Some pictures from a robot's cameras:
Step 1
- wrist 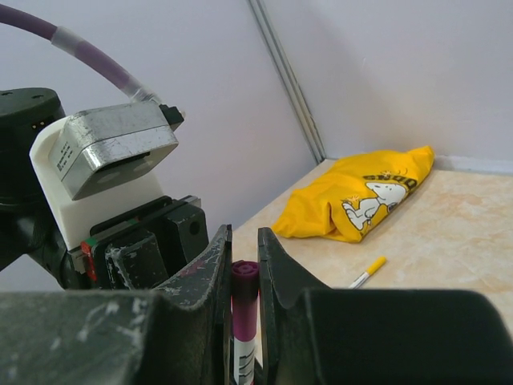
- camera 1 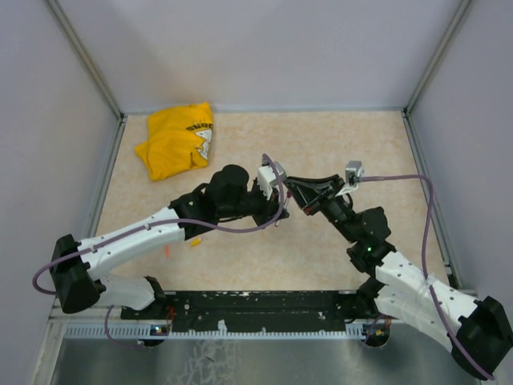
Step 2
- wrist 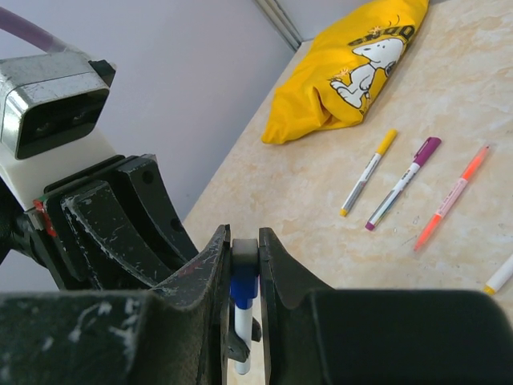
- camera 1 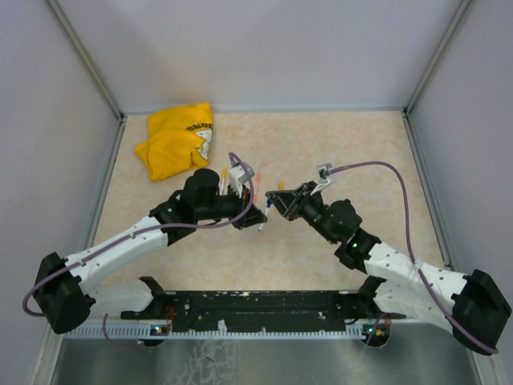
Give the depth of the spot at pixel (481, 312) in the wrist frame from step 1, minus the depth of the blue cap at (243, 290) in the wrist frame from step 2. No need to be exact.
-108mm.

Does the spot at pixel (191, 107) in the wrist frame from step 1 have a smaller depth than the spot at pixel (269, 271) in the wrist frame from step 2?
No.

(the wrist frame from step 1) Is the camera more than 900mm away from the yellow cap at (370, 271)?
No.

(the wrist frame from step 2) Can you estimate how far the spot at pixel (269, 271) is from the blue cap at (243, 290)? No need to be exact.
50mm.

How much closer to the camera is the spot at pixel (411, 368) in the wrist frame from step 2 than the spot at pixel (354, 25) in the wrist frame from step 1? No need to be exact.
645mm.

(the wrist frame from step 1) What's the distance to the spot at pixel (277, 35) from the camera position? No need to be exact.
869mm.

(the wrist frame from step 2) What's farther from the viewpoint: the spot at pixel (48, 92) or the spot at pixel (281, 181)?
The spot at pixel (281, 181).

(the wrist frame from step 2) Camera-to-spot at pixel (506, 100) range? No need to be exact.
356mm.

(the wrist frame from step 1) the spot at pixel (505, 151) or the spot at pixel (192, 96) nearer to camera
The spot at pixel (505, 151).

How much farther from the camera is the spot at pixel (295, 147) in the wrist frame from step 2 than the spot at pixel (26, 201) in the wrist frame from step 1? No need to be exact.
407mm.

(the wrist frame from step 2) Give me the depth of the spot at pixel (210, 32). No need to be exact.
749mm.

